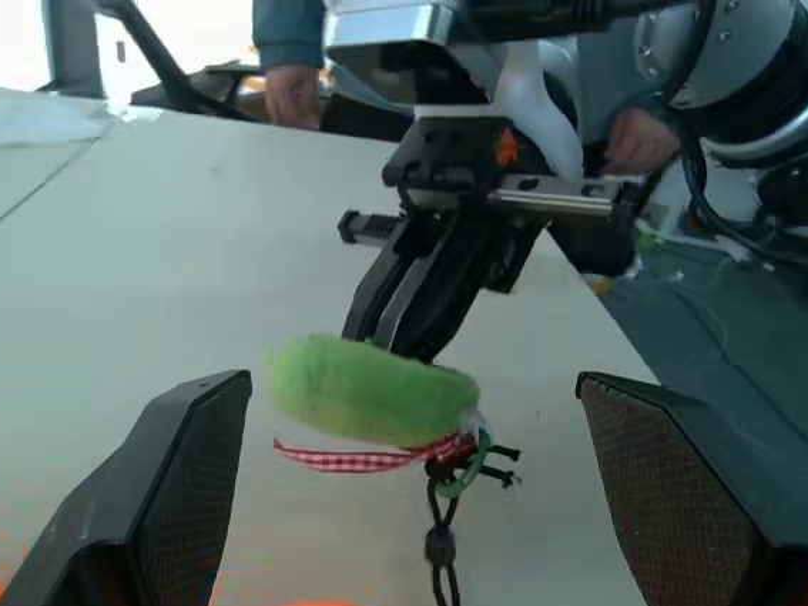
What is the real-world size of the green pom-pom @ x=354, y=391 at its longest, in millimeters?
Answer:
Approx. 51mm.
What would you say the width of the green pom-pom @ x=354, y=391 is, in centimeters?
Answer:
Approx. 2.3cm.
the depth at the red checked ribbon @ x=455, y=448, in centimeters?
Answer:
Approx. 15.4cm.
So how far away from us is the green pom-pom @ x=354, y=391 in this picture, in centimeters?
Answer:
Approx. 13.9cm.
